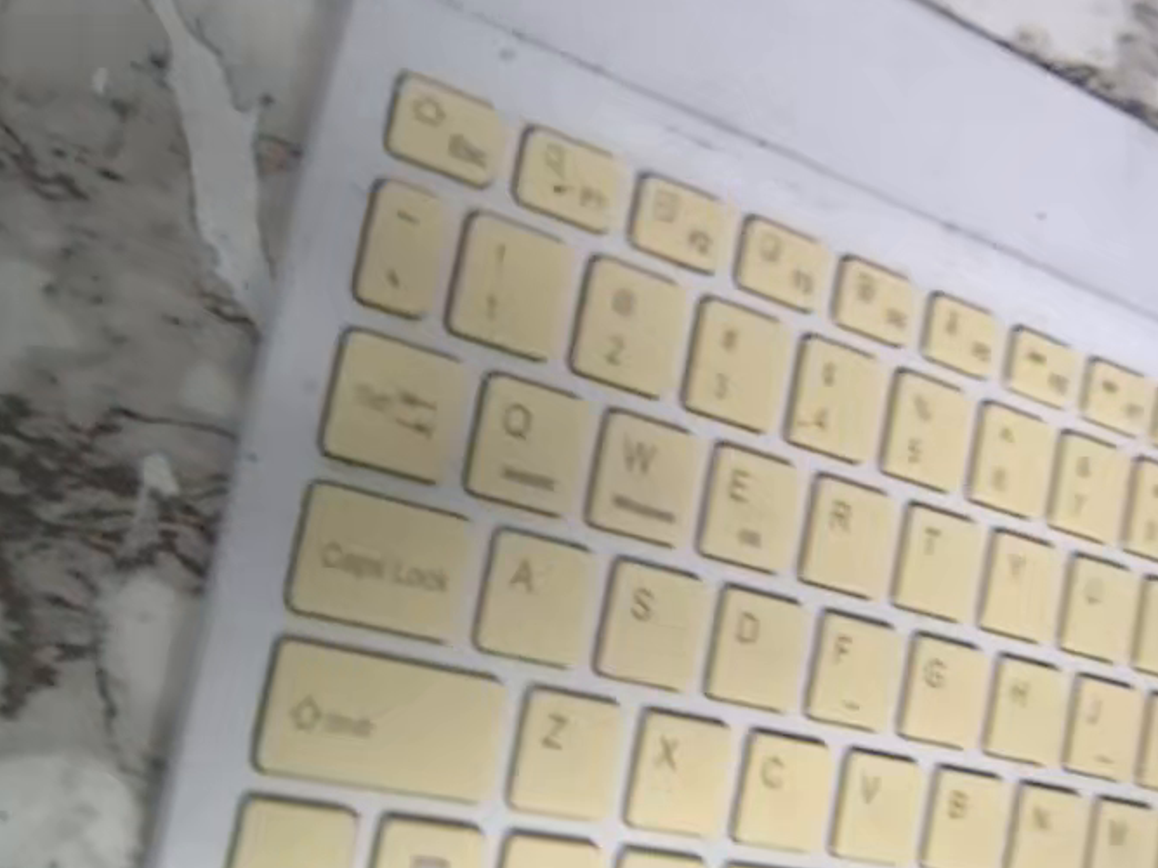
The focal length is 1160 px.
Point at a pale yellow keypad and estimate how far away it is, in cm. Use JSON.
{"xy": [412, 221], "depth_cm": 14.0}
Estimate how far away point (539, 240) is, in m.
0.147
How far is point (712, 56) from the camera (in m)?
0.158
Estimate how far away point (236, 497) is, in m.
0.132
